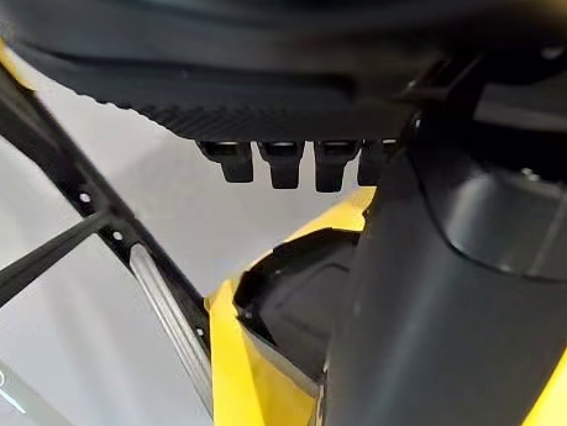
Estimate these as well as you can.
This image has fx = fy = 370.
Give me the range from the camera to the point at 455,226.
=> 5.1 cm
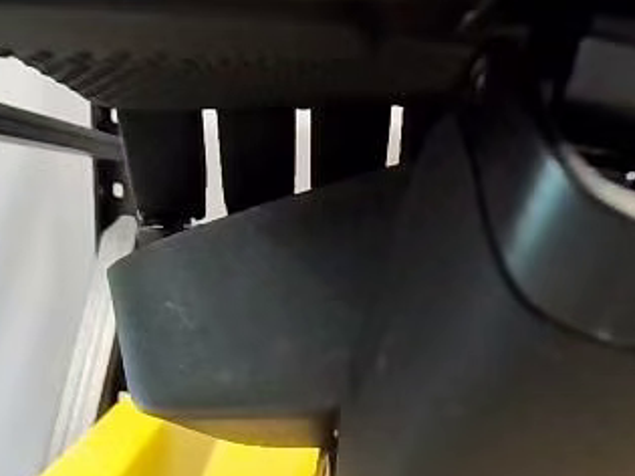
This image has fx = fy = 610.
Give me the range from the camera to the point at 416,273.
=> 6.4 cm
